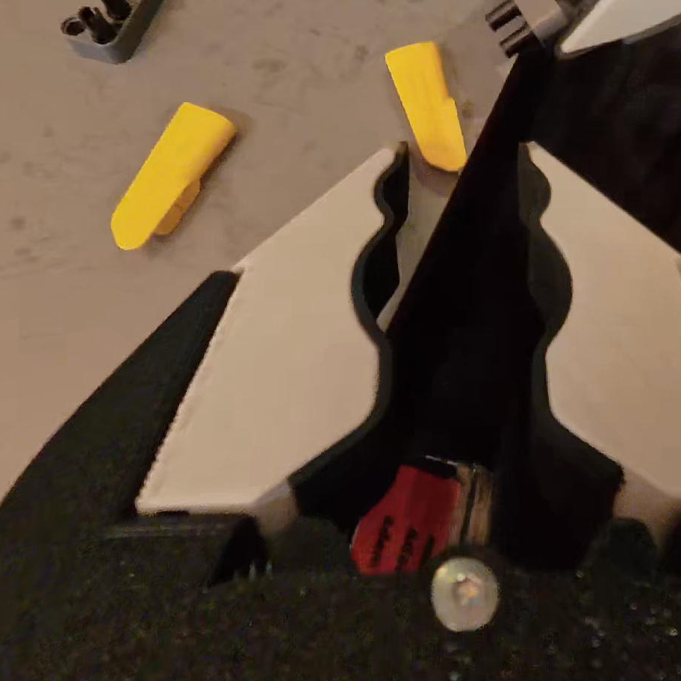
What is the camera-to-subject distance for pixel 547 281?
100 mm

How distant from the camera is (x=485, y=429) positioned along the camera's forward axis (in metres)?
0.144

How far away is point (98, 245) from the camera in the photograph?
0.156 metres

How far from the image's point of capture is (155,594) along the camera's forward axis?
0.066m

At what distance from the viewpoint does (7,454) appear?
15.0cm

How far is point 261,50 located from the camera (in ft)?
0.525

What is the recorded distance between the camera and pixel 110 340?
15.2cm

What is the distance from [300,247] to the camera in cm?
10.2

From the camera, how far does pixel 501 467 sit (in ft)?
0.466
